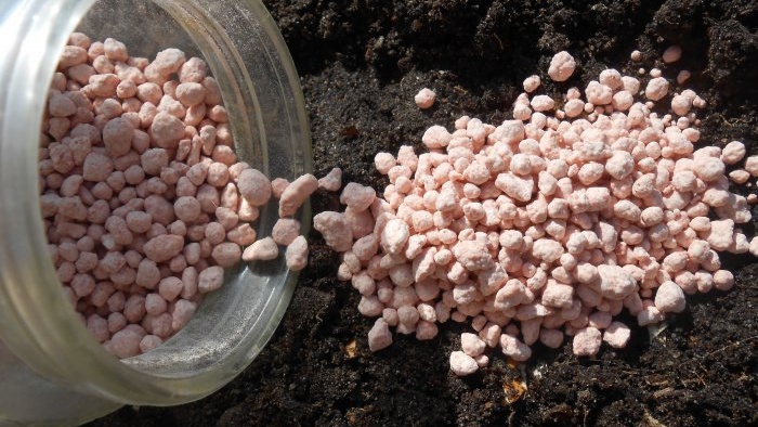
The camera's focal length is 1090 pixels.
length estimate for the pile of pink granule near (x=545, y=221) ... 3.1in
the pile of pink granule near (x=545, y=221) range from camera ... 8.0in
